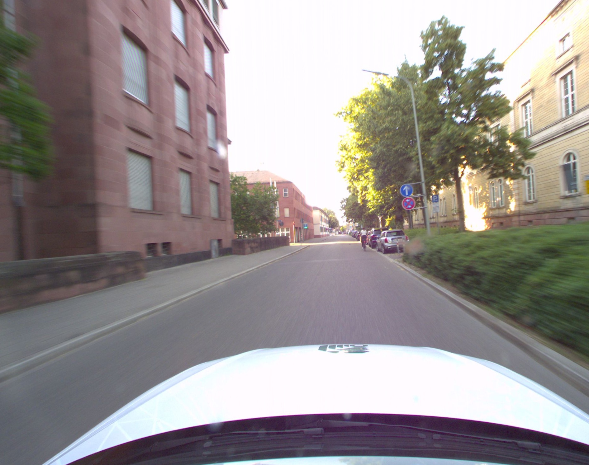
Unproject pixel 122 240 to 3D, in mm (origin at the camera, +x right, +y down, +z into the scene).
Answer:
(-5893, 253, 11663)

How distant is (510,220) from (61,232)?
121 ft

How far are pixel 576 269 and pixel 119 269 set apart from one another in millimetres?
11097

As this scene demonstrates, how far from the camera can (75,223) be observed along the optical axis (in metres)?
10.8

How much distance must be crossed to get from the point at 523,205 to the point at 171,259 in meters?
31.2

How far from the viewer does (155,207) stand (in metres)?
14.0

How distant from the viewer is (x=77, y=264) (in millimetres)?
8731

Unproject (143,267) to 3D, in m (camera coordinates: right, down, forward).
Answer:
(-4.97, 1.15, 11.12)

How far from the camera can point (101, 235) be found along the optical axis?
425 inches

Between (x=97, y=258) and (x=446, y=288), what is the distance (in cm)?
941

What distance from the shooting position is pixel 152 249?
44.7 feet

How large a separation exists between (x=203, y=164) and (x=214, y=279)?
929 cm

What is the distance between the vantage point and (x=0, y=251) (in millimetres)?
9978

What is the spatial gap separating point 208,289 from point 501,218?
34946mm

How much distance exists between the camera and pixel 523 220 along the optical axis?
27.0 m

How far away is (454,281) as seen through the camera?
22.5ft

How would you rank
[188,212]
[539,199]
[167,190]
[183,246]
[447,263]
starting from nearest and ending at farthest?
1. [447,263]
2. [167,190]
3. [183,246]
4. [188,212]
5. [539,199]

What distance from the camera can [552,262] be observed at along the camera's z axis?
3.97 m

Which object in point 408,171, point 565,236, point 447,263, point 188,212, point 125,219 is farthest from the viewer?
point 408,171

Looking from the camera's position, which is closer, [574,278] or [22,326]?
[574,278]

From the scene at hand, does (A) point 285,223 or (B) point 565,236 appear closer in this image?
(B) point 565,236

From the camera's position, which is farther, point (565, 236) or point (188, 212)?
point (188, 212)

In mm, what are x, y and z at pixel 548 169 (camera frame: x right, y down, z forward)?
(22235, -5501, 23369)
